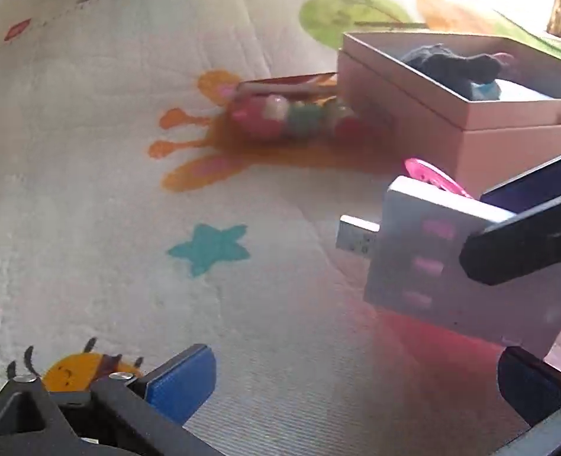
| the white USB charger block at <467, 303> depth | 5 in. |
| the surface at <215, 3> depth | 18 in. |
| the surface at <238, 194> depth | 11 in. |
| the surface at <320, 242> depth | 9 in. |
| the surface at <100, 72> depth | 15 in. |
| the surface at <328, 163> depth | 12 in. |
